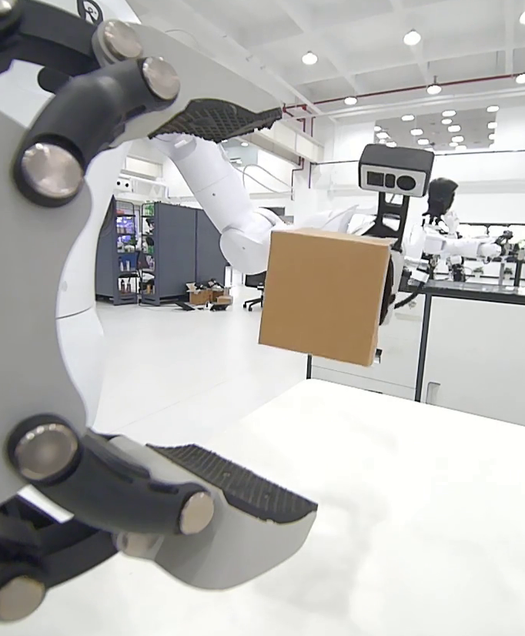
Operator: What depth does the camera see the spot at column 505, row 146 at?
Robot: 19.6 feet
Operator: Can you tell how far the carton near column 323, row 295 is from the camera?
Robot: 0.8 feet
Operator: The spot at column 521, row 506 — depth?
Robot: 1.4 feet
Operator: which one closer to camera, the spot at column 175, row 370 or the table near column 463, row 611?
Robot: the table near column 463, row 611
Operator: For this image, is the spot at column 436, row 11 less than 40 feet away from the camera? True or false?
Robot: true
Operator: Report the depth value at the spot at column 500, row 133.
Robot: 19.7 feet
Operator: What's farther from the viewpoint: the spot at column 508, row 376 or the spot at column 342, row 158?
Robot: the spot at column 342, row 158
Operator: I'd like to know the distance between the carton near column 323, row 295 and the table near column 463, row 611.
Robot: 1.0 feet
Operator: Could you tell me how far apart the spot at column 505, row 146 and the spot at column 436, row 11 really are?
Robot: 8.3 feet
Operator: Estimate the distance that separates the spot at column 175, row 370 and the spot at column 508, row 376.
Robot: 7.6 feet
